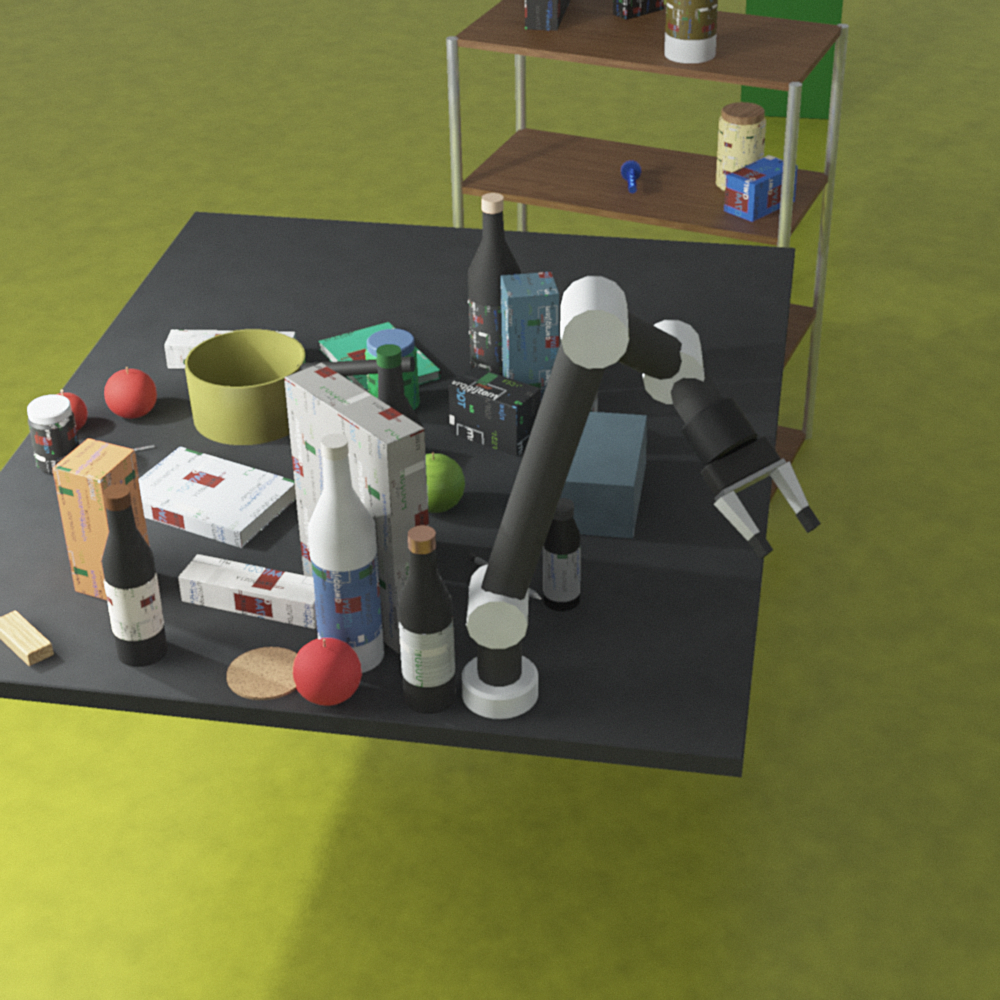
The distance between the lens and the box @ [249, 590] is 7.3ft.
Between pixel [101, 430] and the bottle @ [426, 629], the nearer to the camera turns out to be the bottle @ [426, 629].
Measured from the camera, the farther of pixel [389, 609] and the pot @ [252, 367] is the pot @ [252, 367].
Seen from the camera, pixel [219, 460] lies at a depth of 8.2ft.
